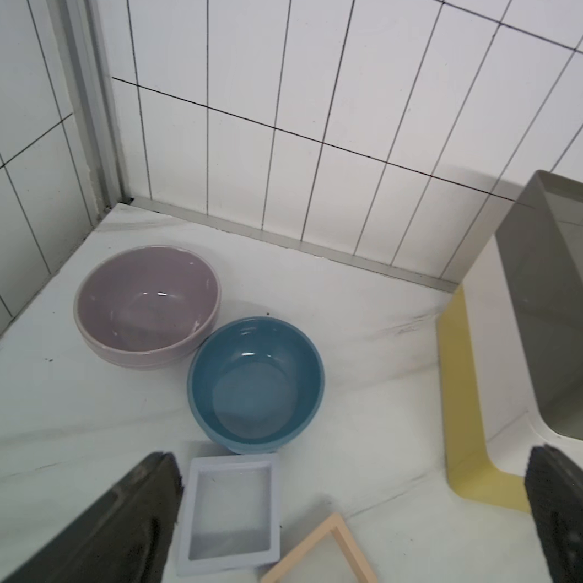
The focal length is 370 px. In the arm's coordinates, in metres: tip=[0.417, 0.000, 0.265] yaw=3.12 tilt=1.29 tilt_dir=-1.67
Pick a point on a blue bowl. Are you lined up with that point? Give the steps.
Blue bowl: at (255, 374)
Spot straight below the gripper: below the image
Gap right in the image ≈ -0.017 m
Gap up in the image ≈ 0.151 m
Image right, in the arm's axes = (cos(yaw), sin(yaw)) = (cos(3.12), sin(3.12)) = (-1.000, 0.022)
Image up, in the arm's axes = (-sin(yaw), cos(yaw)) = (-0.022, -1.000)
Move = gap right × image right + gap up × image up = -0.017 × (-1.000, 0.022) + 0.151 × (-0.022, -1.000) = (0.014, -0.151) m
Target = tip + move = (0.417, 0.000) + (0.014, -0.151) = (0.431, -0.151) m
Distance to move = √(0.014² + (-0.151)²) = 0.152 m
Lined up (within 0.02 m)? 0.152 ≥ 0.02, so no
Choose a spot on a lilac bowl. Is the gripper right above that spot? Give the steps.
Lilac bowl: at (149, 297)
Spot straight below the gripper: below the image
Gap right in the image ≈ -0.137 m
Gap up in the image ≈ 0.212 m
Image right, in the arm's axes = (cos(yaw), sin(yaw)) = (cos(3.12), sin(3.12)) = (-1.000, 0.022)
Image up, in the arm's axes = (-sin(yaw), cos(yaw)) = (-0.022, -1.000)
Move = gap right × image right + gap up × image up = -0.137 × (-1.000, 0.022) + 0.212 × (-0.022, -1.000) = (0.132, -0.215) m
Target = tip + move = (0.417, 0.000) + (0.132, -0.215) = (0.549, -0.215) m
Distance to move = √(0.132² + (-0.215)²) = 0.252 m
Lined up (within 0.02 m)? 0.252 ≥ 0.02, so no
